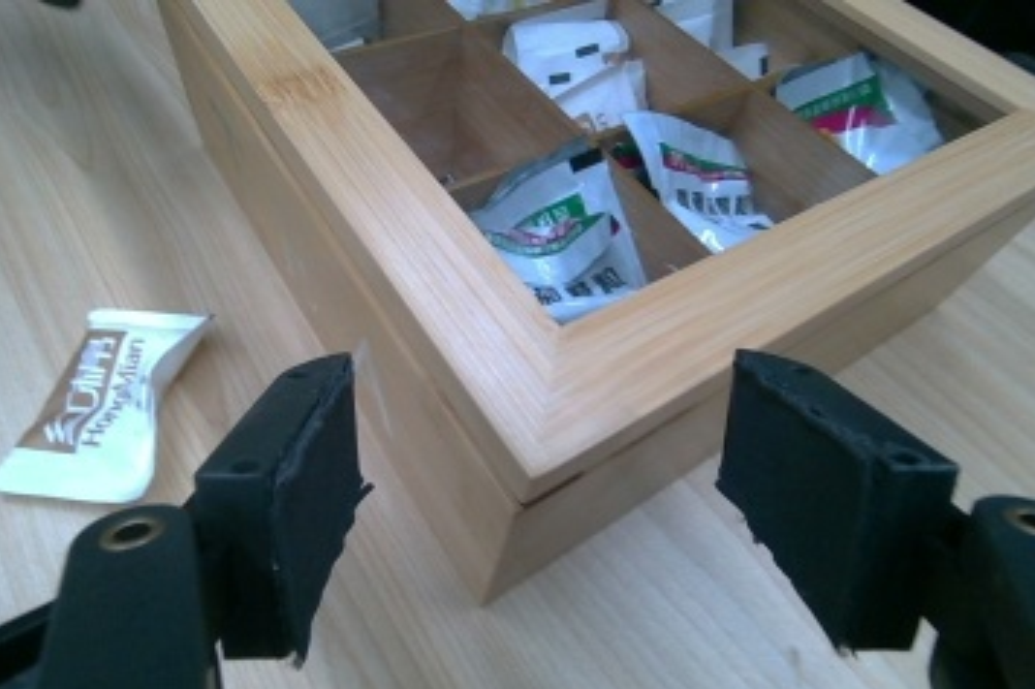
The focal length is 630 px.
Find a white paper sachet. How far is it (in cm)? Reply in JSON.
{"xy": [82, 454], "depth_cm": 18.4}
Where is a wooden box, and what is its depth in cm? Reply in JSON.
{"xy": [539, 417], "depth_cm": 11.3}
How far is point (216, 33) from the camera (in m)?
0.169
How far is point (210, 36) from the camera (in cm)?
17.6
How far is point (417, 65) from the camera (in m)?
0.211
